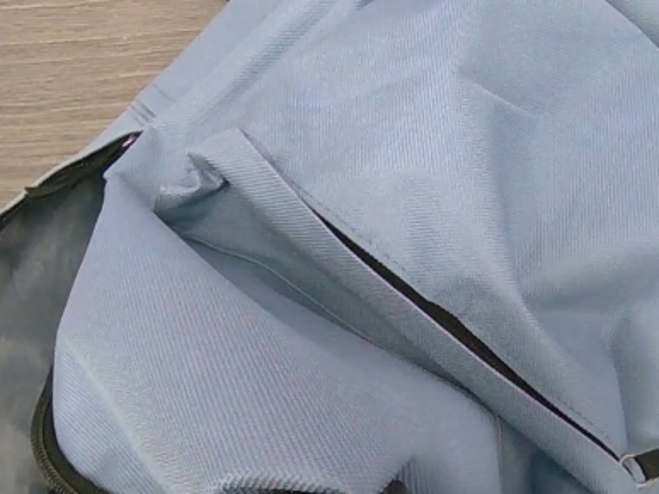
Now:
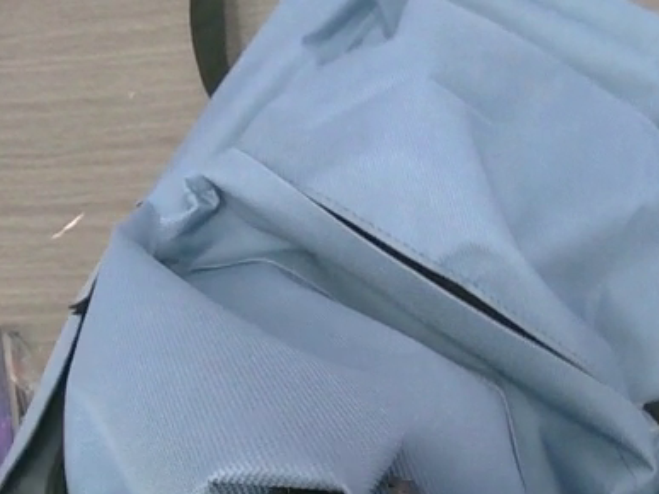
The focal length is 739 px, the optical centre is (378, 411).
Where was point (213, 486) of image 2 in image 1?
moved
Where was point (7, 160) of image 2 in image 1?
out of view
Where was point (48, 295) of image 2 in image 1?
hidden
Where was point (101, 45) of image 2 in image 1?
out of view
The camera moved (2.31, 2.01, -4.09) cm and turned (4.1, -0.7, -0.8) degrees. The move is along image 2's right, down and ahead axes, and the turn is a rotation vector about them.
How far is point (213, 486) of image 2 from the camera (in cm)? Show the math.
Match in image 1: it moved, so can't triangulate
Estimated depth ≈ 13.7 cm
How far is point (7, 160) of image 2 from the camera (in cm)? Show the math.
Match in image 1: out of view, so can't triangulate
Estimated depth ≈ 48.0 cm
